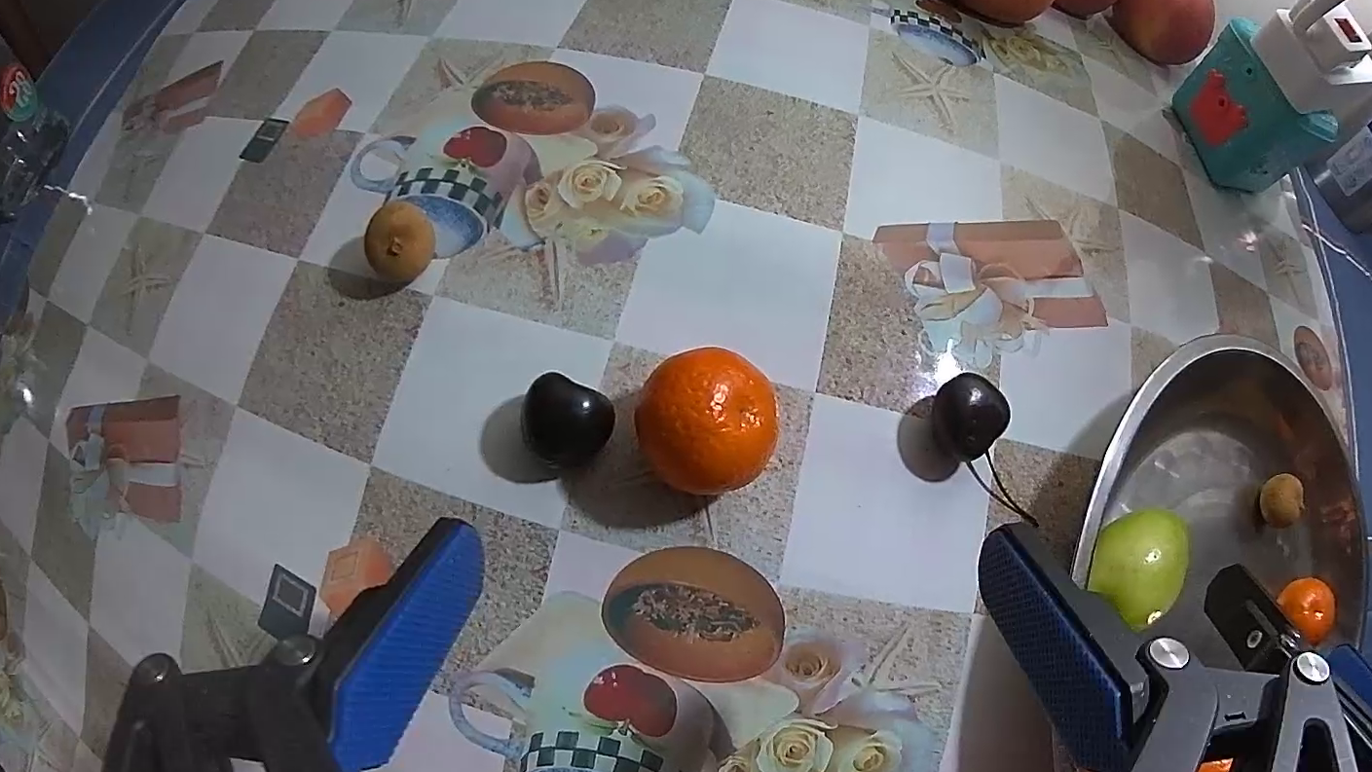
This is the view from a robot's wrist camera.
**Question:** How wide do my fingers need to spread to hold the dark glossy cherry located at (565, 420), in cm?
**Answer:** 2.6 cm.

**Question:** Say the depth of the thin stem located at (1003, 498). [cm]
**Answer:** 18.2 cm.

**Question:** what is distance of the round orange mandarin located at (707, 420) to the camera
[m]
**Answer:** 0.148 m.

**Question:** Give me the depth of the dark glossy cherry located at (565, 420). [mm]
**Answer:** 158 mm.

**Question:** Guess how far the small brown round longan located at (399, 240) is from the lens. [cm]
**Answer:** 17.0 cm.

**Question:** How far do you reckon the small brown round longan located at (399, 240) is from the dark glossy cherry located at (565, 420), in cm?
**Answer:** 8.2 cm.

